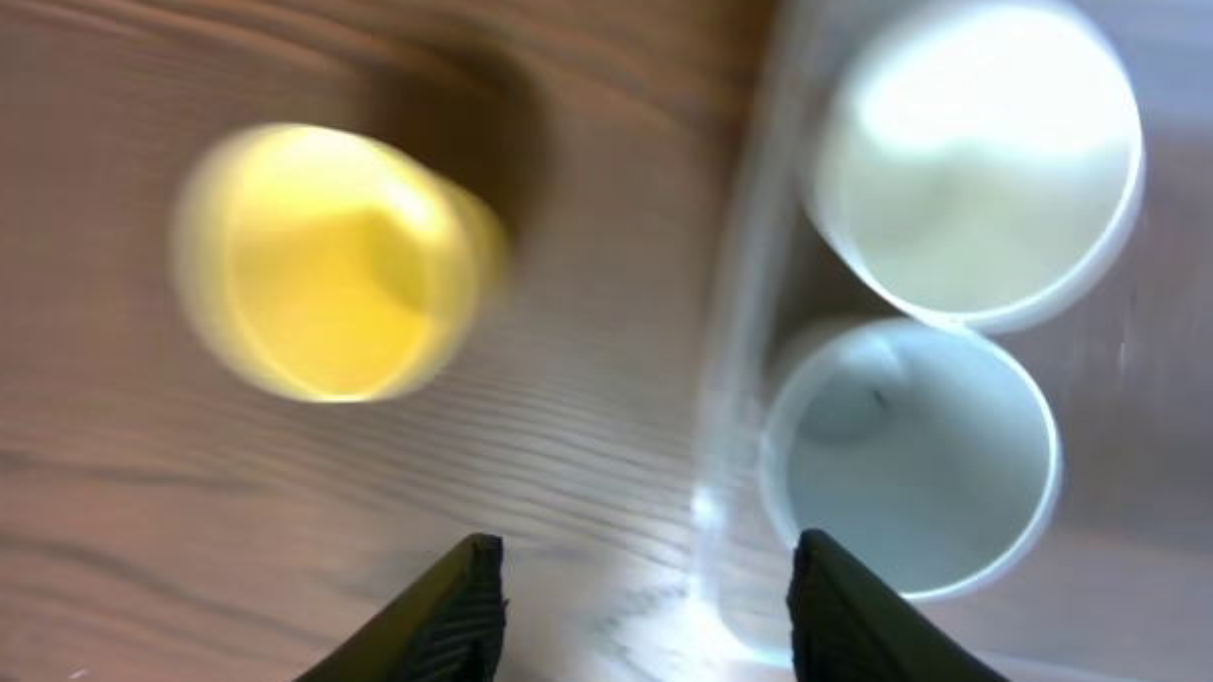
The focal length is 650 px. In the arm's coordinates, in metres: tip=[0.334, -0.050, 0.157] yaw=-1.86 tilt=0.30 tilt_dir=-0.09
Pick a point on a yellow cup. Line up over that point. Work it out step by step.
Yellow cup: pixel (340, 248)
Going straight down, the gripper lands at: (655, 353)
Gap right in the picture ≈ -0.117 m
Gap up in the picture ≈ 0.041 m
Picture right, in the arm's axes = (cos(yaw), sin(yaw)) = (cos(-1.86), sin(-1.86)) = (-0.285, -0.958)
Picture up, in the arm's axes = (-sin(yaw), cos(yaw)) = (0.958, -0.285)
Move = gap right × picture right + gap up × picture up = -0.117 × (-0.285, -0.958) + 0.041 × (0.958, -0.285) = (0.073, 0.100) m
Target = tip + move = (0.334, -0.050) + (0.073, 0.100) = (0.407, 0.050) m
Distance to move = √(0.073² + 0.100²) = 0.124 m
Lined up to begin with (within 0.02 m)? 0.124 ≥ 0.02, so no
